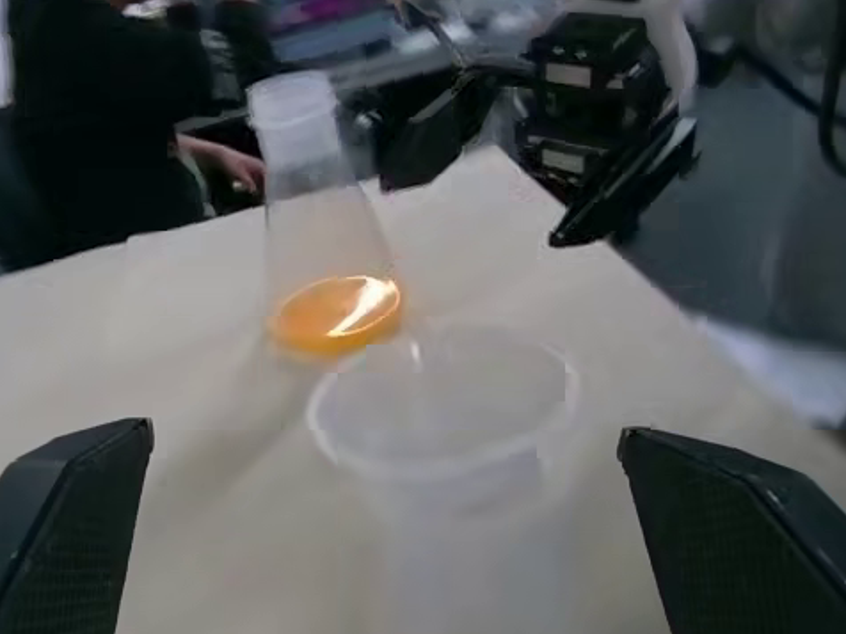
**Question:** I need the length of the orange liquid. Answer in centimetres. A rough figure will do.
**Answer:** 9 centimeters

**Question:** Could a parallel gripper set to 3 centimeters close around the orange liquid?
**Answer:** No

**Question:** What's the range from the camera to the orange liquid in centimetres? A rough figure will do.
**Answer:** 47 centimeters

